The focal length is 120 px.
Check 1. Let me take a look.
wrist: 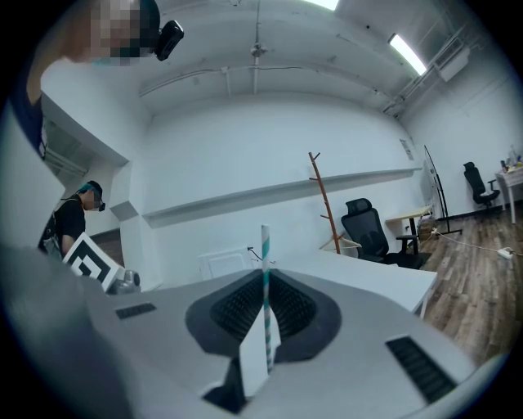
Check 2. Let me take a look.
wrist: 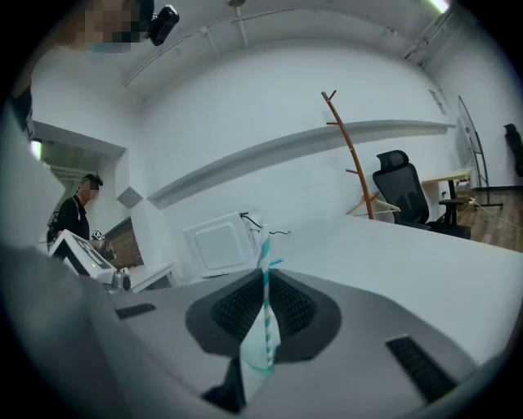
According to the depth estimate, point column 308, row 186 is 1.03 metres from the camera.
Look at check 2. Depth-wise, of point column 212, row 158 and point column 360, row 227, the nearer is point column 360, row 227.
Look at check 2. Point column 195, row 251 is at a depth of 0.49 metres.
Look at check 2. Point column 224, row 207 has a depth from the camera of 1.10 metres.
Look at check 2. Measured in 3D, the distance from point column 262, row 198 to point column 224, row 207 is 0.35 metres.
